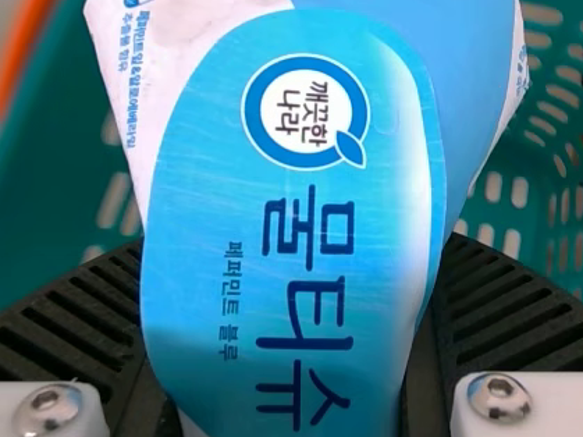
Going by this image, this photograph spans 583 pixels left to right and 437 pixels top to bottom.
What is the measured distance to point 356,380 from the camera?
85mm

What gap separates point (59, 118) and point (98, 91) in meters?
0.02

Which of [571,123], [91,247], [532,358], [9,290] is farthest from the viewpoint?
[571,123]

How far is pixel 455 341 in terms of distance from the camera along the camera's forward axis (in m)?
0.09

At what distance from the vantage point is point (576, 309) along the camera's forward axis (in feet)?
0.28

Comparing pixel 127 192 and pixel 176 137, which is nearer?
pixel 176 137

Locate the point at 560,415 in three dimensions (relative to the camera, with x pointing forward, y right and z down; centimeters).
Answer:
(6.2, 3.2, 2.3)

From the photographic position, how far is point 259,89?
0.08m

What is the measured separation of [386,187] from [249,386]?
0.121 feet

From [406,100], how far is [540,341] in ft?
0.14

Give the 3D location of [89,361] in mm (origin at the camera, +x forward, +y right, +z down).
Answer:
(86, -30, 21)

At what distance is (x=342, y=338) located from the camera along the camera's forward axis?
83 mm

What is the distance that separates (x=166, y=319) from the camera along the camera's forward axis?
83mm

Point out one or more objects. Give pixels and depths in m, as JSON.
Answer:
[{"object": "pack", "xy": [305, 184], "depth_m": 0.082}]

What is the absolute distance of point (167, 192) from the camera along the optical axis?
83 mm

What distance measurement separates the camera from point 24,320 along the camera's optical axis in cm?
9.2

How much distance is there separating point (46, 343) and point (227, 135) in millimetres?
43

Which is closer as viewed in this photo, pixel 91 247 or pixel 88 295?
pixel 88 295
